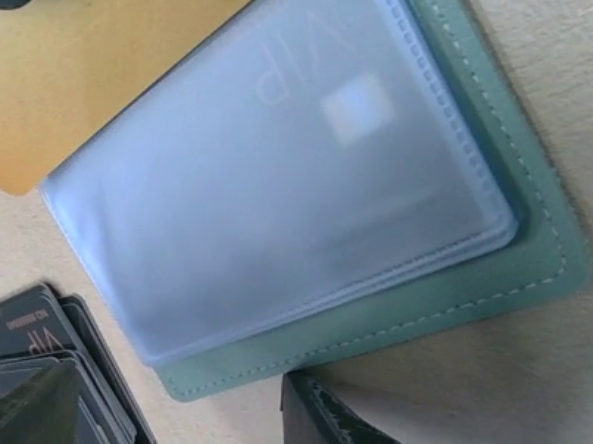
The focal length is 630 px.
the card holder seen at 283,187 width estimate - 5 centimetres
